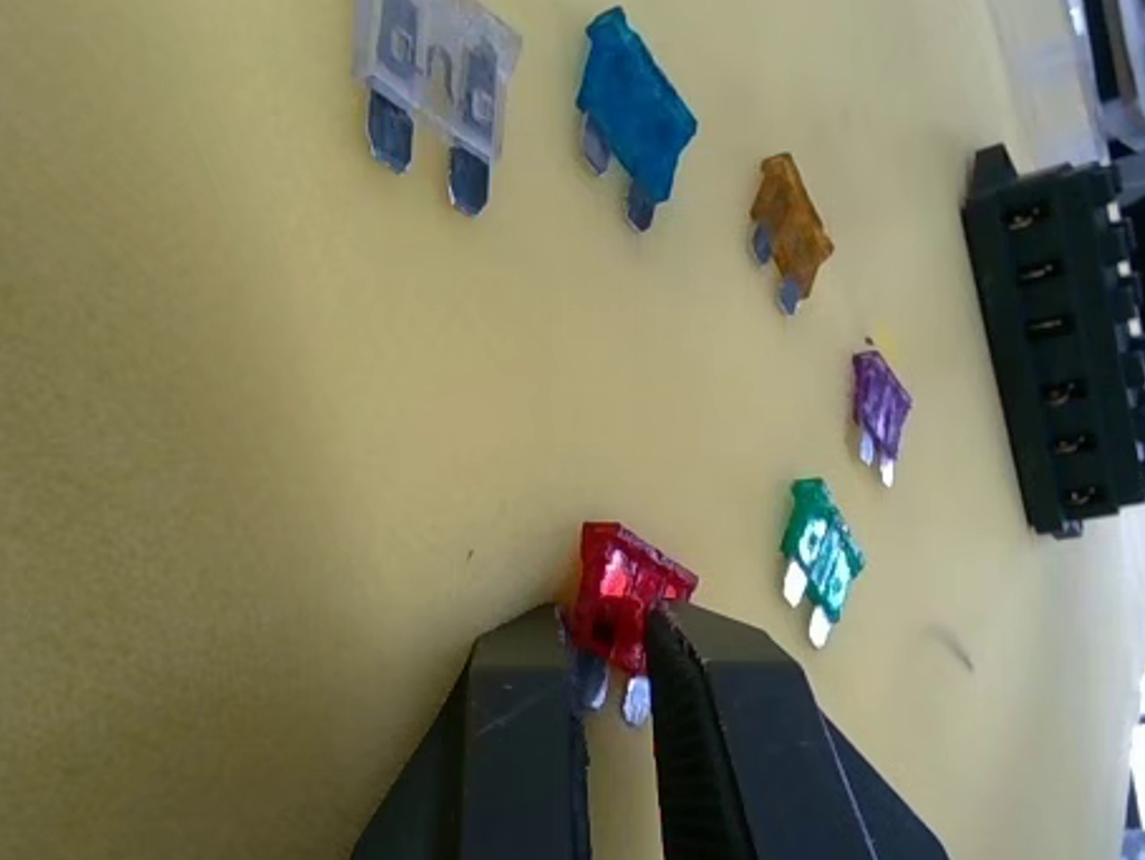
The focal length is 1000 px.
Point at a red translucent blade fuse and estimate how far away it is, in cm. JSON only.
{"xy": [878, 394], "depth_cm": 18.6}
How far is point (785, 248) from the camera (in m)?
0.16
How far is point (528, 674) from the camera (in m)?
0.08
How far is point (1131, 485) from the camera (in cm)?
27.7
